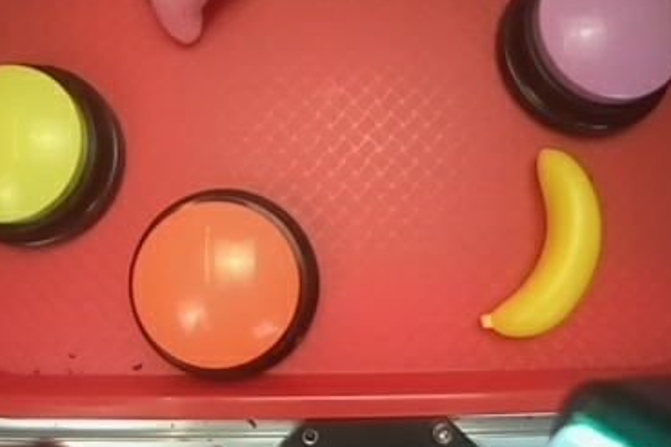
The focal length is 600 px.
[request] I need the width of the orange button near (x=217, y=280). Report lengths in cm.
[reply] 8.2 cm
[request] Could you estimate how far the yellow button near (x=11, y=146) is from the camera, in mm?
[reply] 260 mm
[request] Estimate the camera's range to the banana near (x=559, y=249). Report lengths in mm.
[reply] 272 mm
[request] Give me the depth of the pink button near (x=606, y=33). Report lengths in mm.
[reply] 261 mm
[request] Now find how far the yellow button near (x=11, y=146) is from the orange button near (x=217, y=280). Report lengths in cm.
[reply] 11.0 cm
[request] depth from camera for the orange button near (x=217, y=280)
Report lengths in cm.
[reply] 25.6 cm
